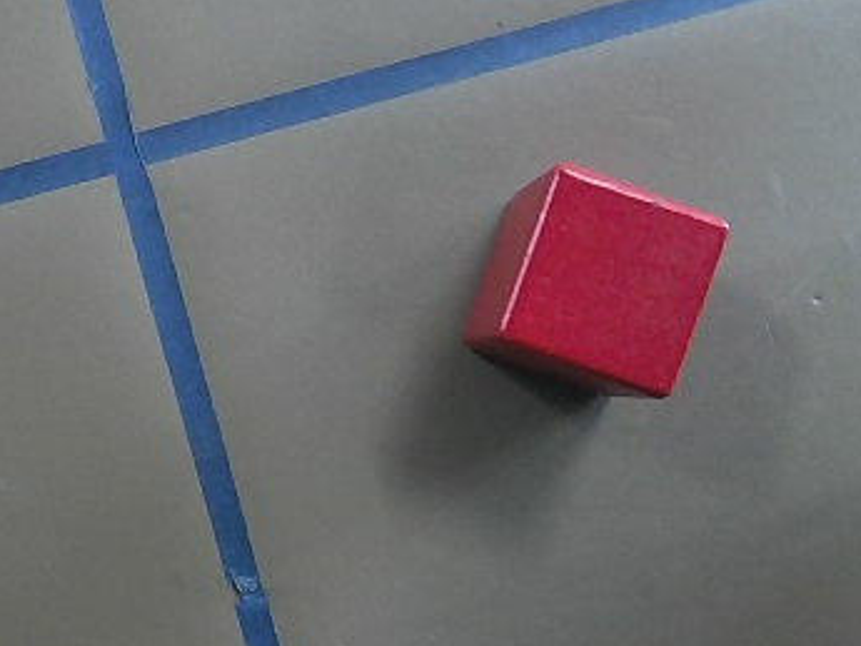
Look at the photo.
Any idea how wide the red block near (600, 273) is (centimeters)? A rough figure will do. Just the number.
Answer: 6
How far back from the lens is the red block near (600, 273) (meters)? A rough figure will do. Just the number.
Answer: 0.30
